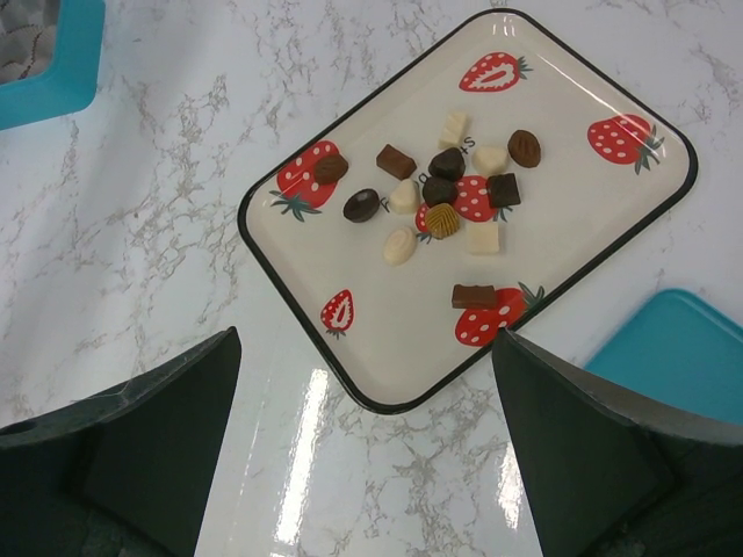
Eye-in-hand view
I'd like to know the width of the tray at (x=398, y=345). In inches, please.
~13.9 in
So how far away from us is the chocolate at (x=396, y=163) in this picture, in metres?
~0.426 m
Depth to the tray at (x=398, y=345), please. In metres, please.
~0.390 m
